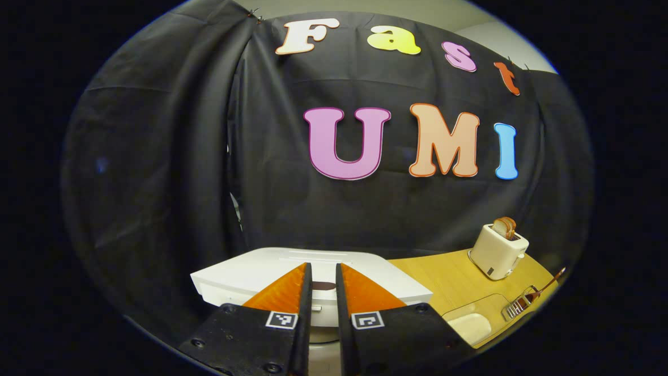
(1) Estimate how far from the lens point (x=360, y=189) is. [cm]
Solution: 64.5
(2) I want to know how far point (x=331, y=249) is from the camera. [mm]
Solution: 692
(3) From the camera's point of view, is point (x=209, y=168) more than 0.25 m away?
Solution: yes
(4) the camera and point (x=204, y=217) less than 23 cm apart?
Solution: no
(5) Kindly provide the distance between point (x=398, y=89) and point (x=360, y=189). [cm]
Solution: 43.8
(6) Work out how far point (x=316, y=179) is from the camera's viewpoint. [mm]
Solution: 652
